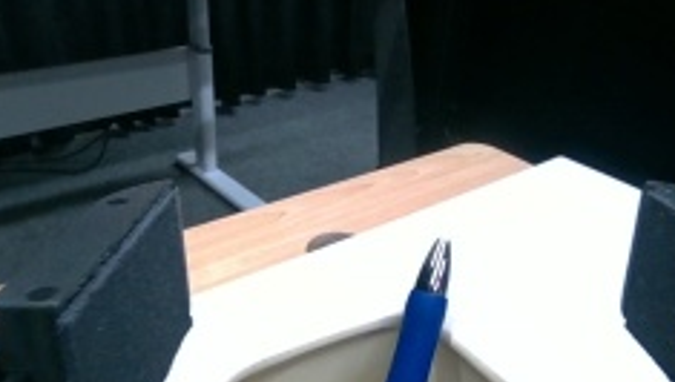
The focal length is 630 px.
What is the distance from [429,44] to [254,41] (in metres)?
1.085

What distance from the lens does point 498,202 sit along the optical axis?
48.9 centimetres

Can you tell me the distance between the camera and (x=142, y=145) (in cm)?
214.7

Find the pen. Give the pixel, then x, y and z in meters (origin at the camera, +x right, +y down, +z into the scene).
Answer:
(412, 363), at (0.021, 0.048, 0.168)

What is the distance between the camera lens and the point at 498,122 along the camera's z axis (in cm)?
148.4

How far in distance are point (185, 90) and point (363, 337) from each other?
172.8cm

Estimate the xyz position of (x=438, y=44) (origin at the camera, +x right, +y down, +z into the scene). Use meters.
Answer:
(0.229, -0.329, 1.441)

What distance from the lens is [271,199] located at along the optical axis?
181.8 cm

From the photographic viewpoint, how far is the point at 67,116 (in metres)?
1.630

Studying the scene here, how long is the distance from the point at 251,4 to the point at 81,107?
0.890 m

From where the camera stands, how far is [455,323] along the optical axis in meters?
0.181

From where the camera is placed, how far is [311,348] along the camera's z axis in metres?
0.171

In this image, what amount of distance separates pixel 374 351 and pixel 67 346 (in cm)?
12.1

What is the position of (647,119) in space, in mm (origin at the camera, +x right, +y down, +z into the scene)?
(567, -131, 1129)

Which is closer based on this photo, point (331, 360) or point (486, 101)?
point (331, 360)

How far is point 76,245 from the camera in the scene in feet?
0.296

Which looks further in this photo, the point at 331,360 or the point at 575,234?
the point at 575,234

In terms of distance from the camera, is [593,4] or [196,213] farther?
[196,213]
